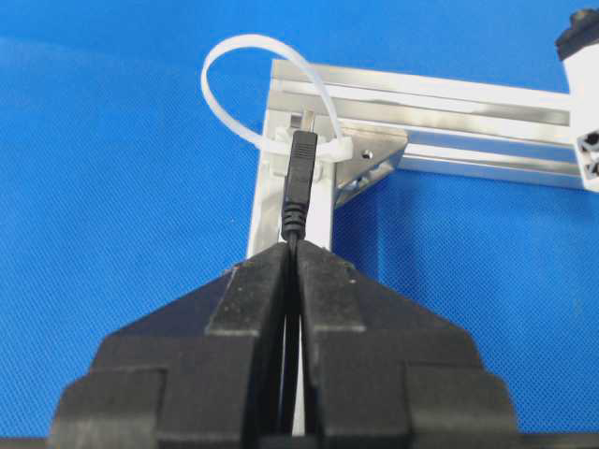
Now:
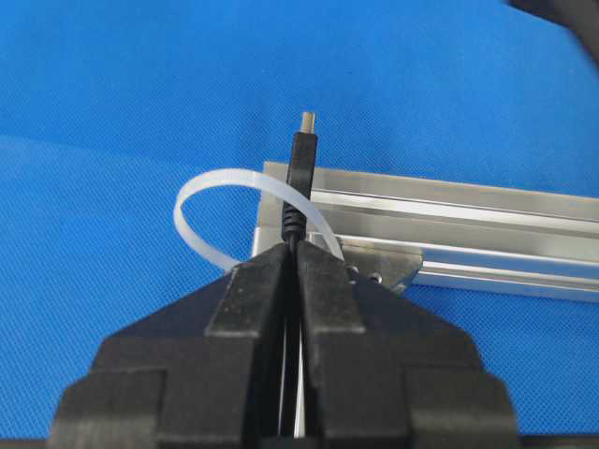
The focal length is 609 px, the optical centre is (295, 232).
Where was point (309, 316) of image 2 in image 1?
on the gripper
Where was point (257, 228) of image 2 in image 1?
[267, 110]
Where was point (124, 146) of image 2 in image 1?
[150, 54]
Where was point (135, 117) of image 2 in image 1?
[159, 30]
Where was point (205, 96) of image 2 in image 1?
[220, 14]
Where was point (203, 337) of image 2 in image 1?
on the gripper
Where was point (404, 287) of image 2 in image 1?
[391, 169]
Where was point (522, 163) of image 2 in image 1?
[500, 74]
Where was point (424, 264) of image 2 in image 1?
[409, 147]
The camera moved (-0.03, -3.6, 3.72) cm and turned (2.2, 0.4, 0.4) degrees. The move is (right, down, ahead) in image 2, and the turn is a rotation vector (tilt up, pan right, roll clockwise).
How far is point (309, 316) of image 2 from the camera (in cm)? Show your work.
Same point in image 1: it moves with the camera, so can't triangulate
Depth ~ 10.1 cm
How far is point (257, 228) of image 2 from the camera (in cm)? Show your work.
Same point in image 1: (267, 110)
Lens distortion: small
Without the rotation = (267, 110) rotated by (-2.2, -0.4, -0.4) degrees = (262, 134)
Shift in y = 134 - 228 = -94 px
Pixels from centre = 134 - 232 = -98 px
Depth = (focal length * move down - pixels from centre * move ahead) / shift = (609 * (-3.6) - (-98) * 3.72) / (-94) = (-2192.4 - (-364.56)) / (-94) = -1827.84 / (-94) = 19.4 cm
